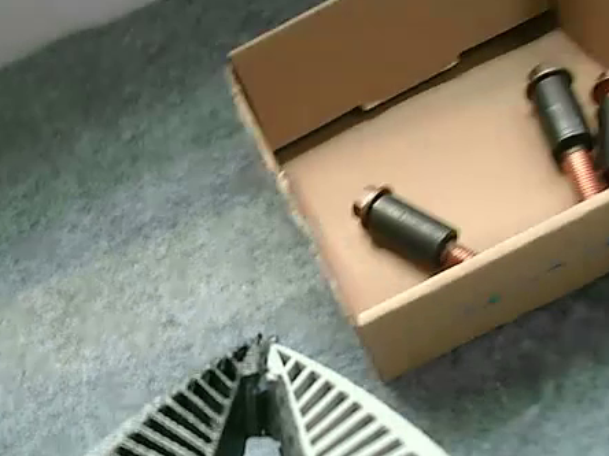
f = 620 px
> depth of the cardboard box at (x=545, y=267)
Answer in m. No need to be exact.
0.21 meters
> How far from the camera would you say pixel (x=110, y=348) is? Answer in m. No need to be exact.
0.28 meters
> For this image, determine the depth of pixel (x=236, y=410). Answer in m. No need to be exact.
0.11 meters
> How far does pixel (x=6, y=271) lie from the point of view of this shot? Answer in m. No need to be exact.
0.33 meters
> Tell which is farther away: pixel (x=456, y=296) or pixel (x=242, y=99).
pixel (x=242, y=99)
